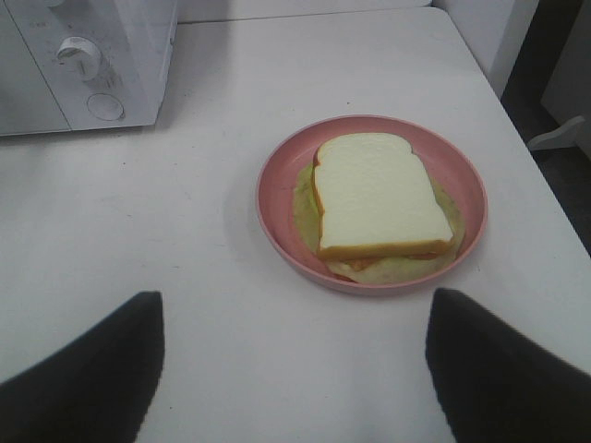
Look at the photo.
**What's the horizontal offset of the plate @ 278,176 from the tool tip in this view?**
1.0 cm left

**What's the horizontal offset of the sandwich @ 369,189 from the tool tip in this view?**
7.0 cm right

**How far must the jaws travel forward to reach the level of the plate @ 278,176?**
33.8 cm

**The sandwich @ 369,189: still ahead of the fingertips after they advance 40 cm in the direction they face? True or false?**
false

